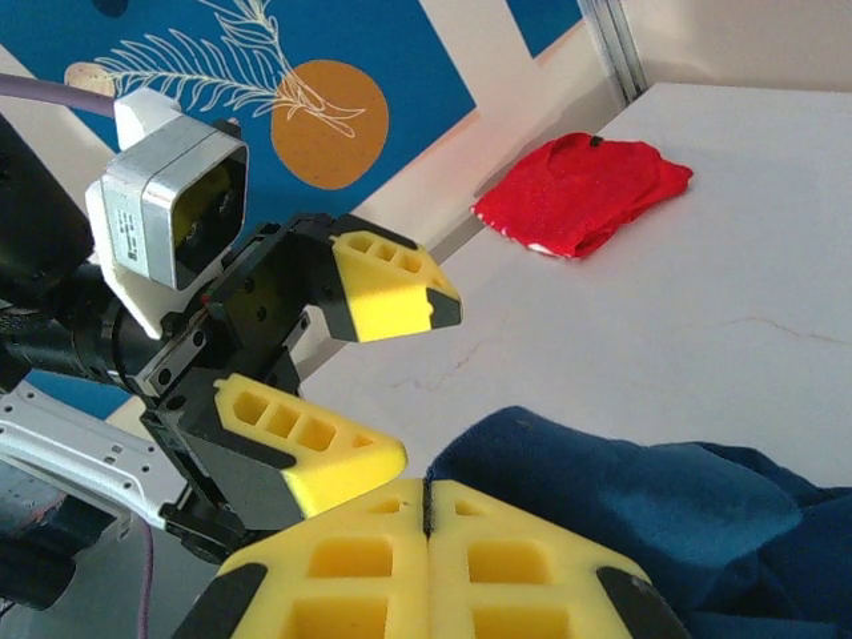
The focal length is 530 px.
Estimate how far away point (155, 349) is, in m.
0.205
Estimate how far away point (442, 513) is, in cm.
7.7
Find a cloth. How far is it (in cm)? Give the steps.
Location: (563, 200)
Opposite edges: (510, 238), (647, 144)
Size in the image = sqrt((647 - 510)^2 + (238 - 144)^2) = 166 px
Physical size: about 19.9 cm
Depth = focal length * physical size / size in the image = 530 * 19.9 / 166 = 63.5 cm
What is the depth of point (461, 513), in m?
0.080
